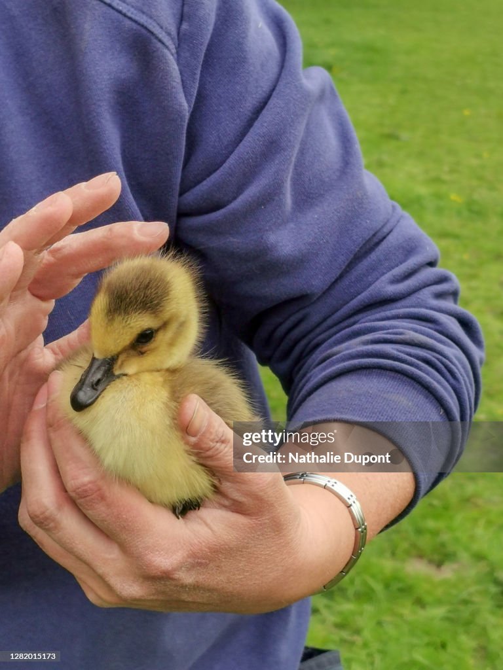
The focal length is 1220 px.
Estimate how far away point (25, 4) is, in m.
0.563
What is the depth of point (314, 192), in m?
0.604
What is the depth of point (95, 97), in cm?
55.9
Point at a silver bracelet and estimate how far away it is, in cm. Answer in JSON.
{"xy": [352, 510], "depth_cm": 55.7}
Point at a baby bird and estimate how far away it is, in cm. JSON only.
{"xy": [149, 380], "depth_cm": 53.8}
